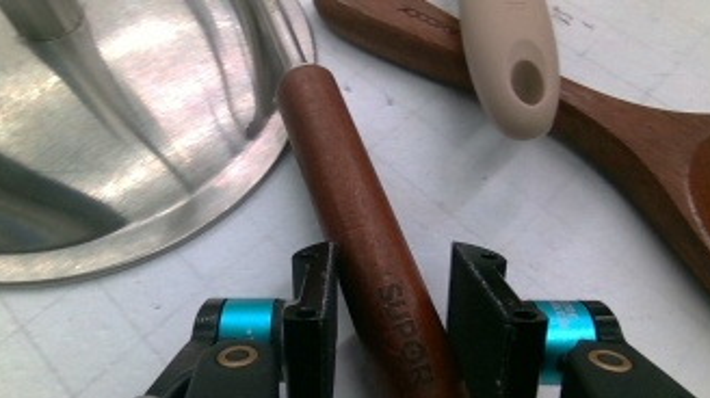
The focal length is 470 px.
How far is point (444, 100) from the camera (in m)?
0.146
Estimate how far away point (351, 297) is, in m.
0.090
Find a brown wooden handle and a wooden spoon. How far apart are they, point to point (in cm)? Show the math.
Brown wooden handle: at (395, 316), depth ≈ 8.4 cm
Wooden spoon: at (706, 169), depth ≈ 11.8 cm
Difference across the image ≈ 8.9 cm
Depth difference = 11.8 − 8.4 = 3.4 cm
Distance = √(difference across the image² + depth difference²) = √(8.9² + 3.4²) = 9.5 cm
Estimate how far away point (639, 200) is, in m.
0.124
